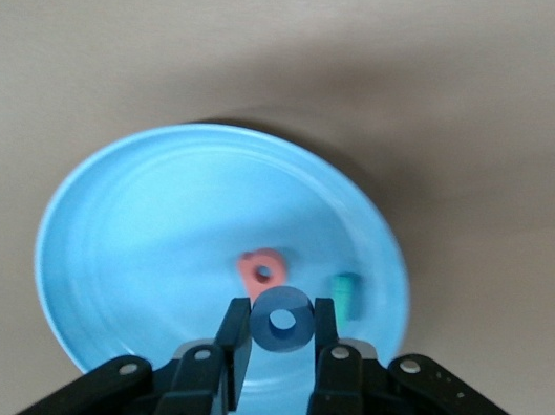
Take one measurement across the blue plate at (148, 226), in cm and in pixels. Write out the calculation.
Actual span ~ 18.0 cm
Edges: (37, 250), (395, 240)
Apparent span = sqrt((395 - 37)**2 + (250 - 240)**2) = 358 px
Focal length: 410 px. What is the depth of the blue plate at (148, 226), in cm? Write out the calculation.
Depth = focal length * actual span / apparent span = 410 * 18.0 / 358 = 20.6 cm
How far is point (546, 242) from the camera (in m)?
0.225
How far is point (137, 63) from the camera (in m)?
0.203
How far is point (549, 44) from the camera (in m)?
0.190
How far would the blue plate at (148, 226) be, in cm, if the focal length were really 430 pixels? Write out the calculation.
Depth = focal length * actual span / apparent span = 430 * 18.0 / 358 = 21.6 cm
